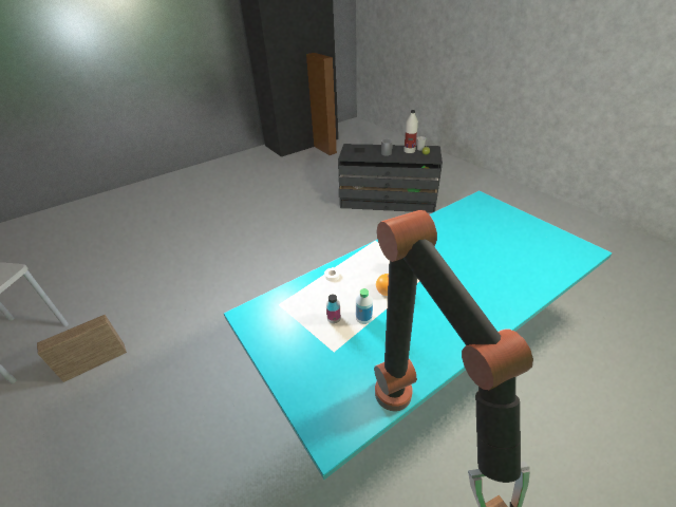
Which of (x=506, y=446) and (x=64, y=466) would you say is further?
(x=64, y=466)

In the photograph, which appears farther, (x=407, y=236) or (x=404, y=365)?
(x=404, y=365)

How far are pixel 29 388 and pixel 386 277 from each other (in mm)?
1936

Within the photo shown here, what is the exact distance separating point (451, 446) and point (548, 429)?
17.49 inches

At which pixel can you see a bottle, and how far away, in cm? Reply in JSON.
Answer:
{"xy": [363, 307], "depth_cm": 121.2}

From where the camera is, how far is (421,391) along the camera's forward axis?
1.062 metres

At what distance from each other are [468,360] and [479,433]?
13.4 cm

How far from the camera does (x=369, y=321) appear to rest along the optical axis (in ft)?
4.142

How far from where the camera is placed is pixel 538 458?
5.008 ft

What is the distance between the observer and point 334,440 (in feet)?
3.162

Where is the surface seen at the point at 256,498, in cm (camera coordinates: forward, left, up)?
(145.7, 32.4, -96.9)

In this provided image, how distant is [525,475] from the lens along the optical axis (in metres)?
0.671

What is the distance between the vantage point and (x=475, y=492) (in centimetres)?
66.4

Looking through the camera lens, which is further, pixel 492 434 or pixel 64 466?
pixel 64 466

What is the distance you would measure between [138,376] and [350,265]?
4.258 ft

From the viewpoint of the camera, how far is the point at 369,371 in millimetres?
1121

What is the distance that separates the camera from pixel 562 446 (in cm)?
156.1

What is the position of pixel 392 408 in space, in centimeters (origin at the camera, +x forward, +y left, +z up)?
(100.7, -14.9, -42.3)
